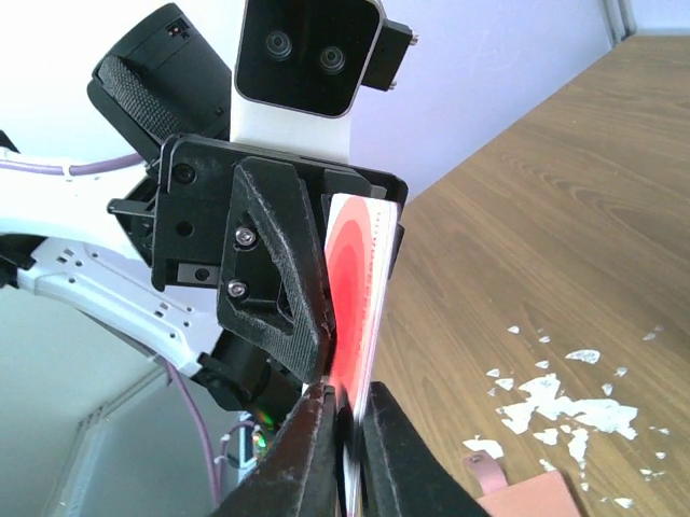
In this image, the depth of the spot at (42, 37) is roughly five hundred fifty-three millimetres.
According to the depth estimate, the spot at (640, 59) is six hundred eighteen millimetres from the camera.
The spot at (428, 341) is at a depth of four hundred ninety millimetres.
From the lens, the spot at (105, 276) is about four hundred twenty-nine millimetres away.
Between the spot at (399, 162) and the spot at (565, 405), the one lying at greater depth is the spot at (399, 162).
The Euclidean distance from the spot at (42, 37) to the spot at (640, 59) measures eight hundred forty-one millimetres.
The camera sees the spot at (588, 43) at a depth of seven hundred twenty-two millimetres.
